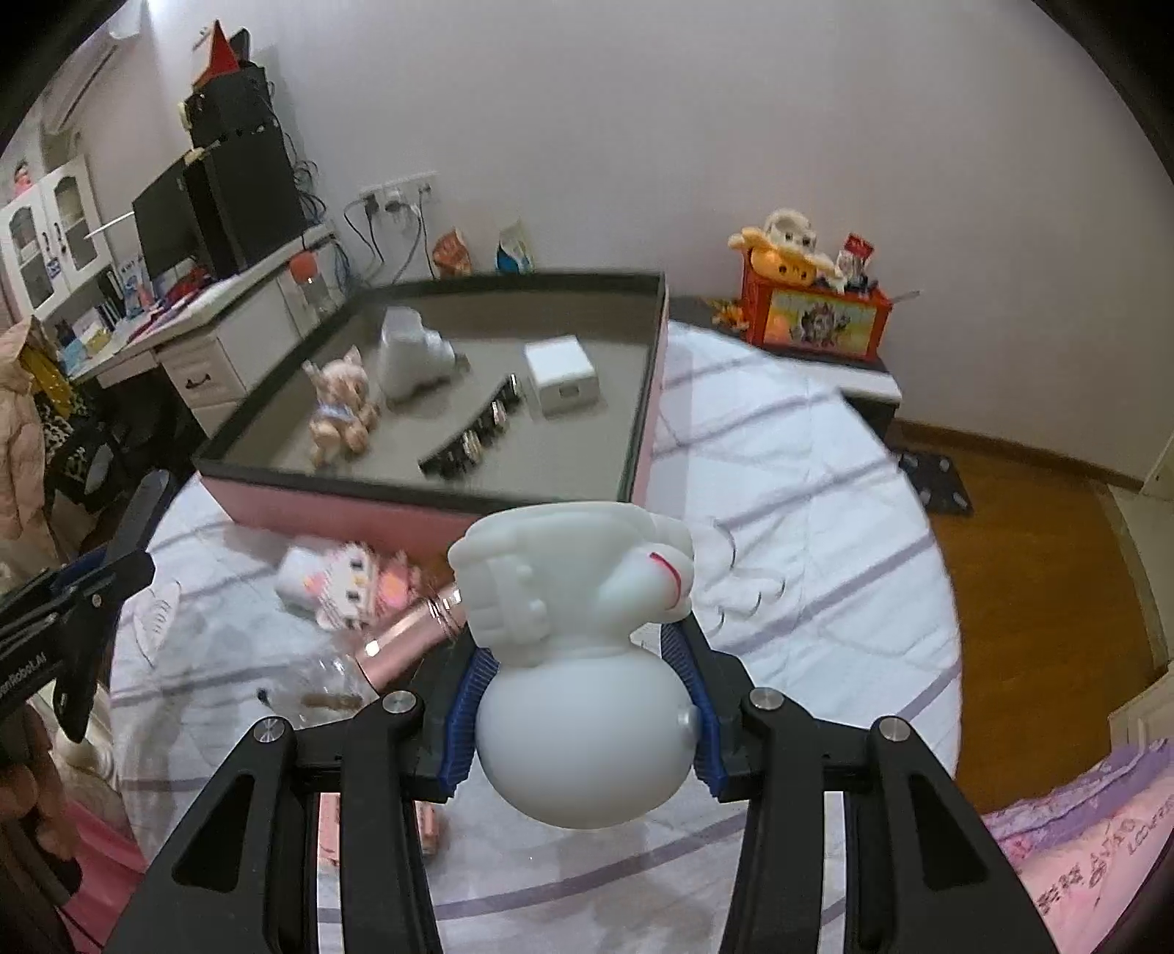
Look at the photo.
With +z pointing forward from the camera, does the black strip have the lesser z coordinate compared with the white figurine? No.
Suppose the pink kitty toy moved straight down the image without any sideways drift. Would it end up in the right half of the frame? No.
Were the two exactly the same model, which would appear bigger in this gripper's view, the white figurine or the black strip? The white figurine.
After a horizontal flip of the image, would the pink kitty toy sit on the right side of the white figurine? Yes.
